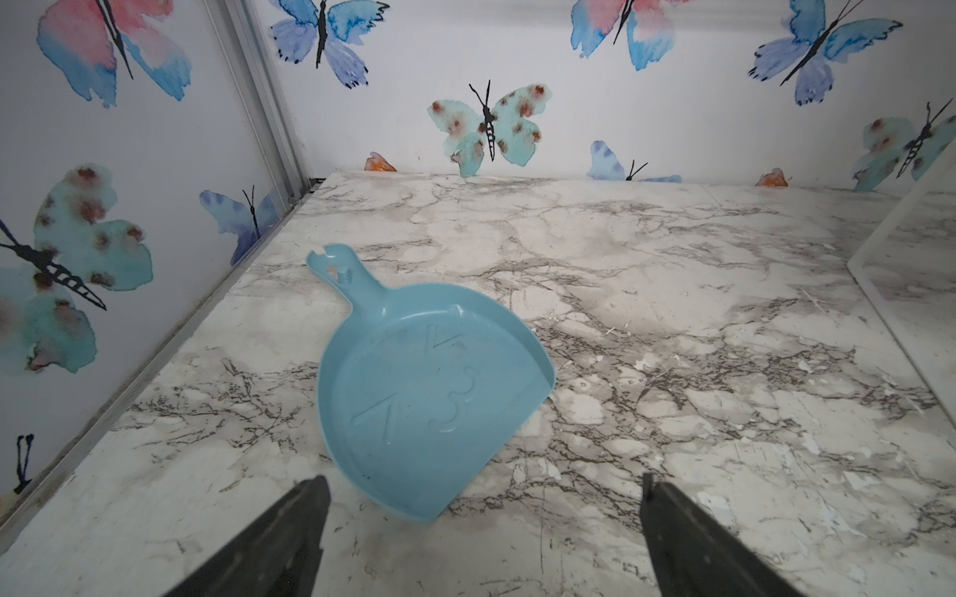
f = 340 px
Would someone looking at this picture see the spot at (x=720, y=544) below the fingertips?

yes

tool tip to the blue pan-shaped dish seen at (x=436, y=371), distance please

137 millimeters

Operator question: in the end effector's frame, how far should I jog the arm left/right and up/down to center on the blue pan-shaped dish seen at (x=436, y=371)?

left: 32 millimeters and down: 54 millimeters

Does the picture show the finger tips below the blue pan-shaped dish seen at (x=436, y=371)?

yes

